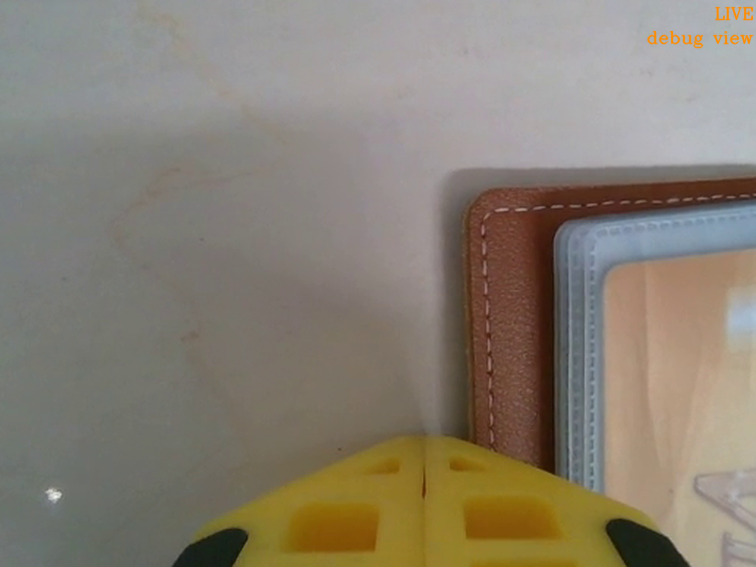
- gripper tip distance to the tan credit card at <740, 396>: 5.1 cm
